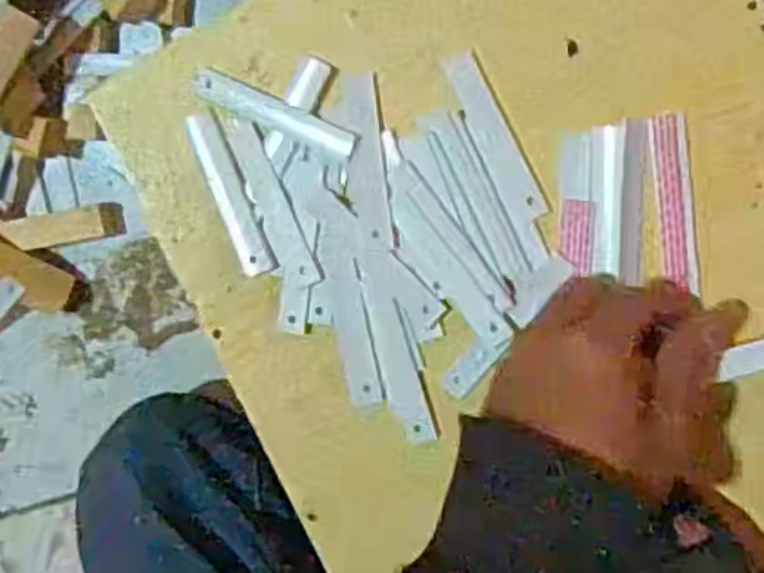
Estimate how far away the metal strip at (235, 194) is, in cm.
42.2
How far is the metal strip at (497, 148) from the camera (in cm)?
41.2
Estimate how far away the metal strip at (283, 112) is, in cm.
42.2
